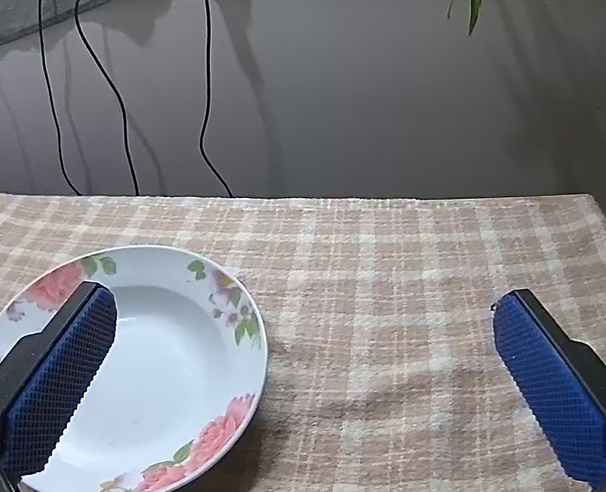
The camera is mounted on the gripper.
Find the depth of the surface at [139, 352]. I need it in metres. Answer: ~0.270 m
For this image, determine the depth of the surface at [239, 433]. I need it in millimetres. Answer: ~199 mm
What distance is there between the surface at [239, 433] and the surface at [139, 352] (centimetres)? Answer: ~10.3 cm
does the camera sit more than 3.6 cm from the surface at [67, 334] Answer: yes
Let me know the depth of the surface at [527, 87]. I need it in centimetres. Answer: ~47.1 cm
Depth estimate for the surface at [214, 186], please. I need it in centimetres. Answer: ~60.1 cm
